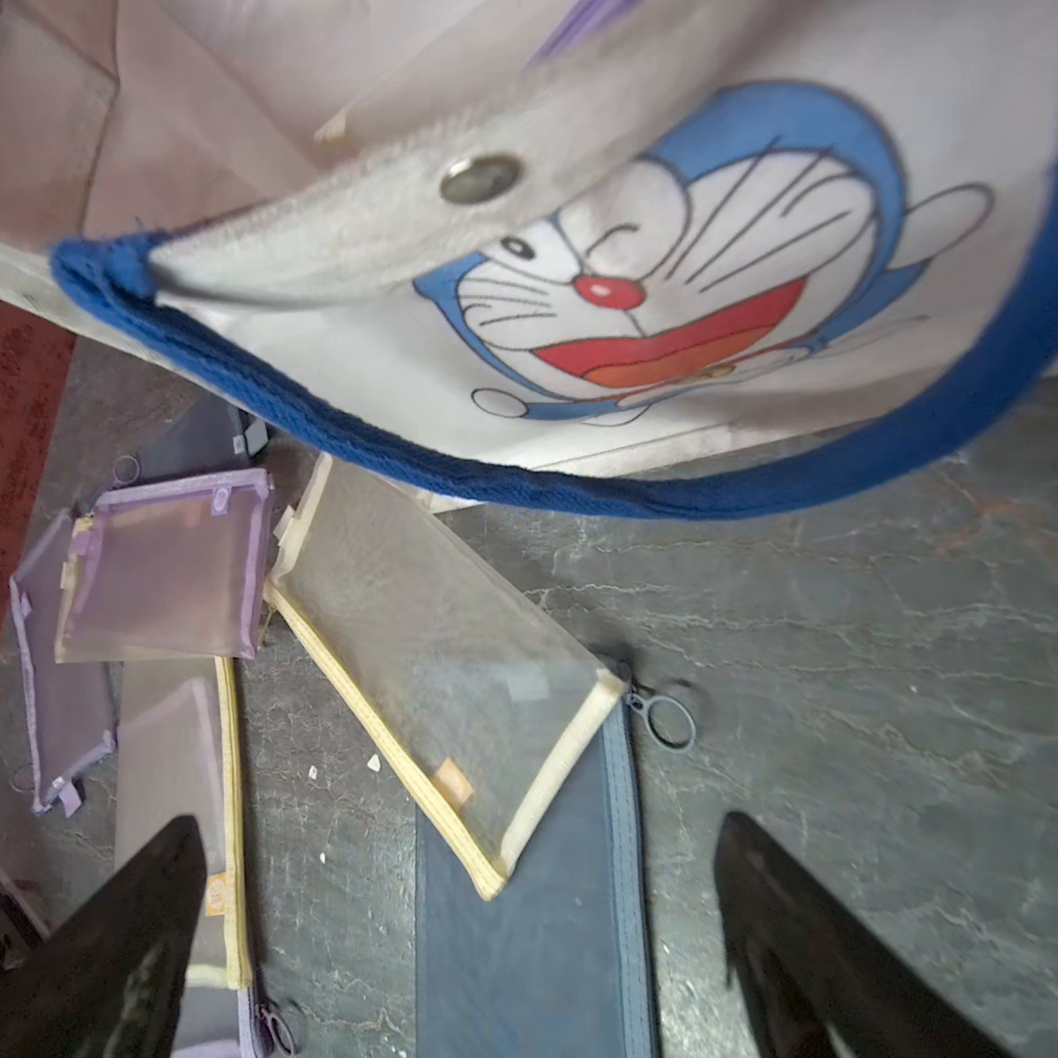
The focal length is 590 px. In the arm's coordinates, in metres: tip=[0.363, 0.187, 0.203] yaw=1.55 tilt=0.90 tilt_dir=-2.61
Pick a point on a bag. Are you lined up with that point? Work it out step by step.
Bag: at (726, 226)
Spot straight below the gripper: (703, 756)
Offset right in the picture ≈ 0.047 m
Offset up in the picture ≈ 0.115 m
Picture right, in the arm's axes = (cos(yaw), sin(yaw)) = (cos(1.55), sin(1.55)) = (0.021, 1.000)
Picture up, in the arm's axes = (-sin(yaw), cos(yaw)) = (-1.000, 0.021)
Move = offset right · picture right + offset up · picture up = 0.047 · (0.021, 1.000) + 0.115 · (-1.000, 0.021) = (-0.114, 0.049) m
Goal = tip + move = (0.363, 0.187) + (-0.114, 0.049) = (0.249, 0.236) m
Distance to move = √((-0.114)² + 0.049²) = 0.124 m
Lined up (within 0.02 m)? 0.124 ≥ 0.02, so no
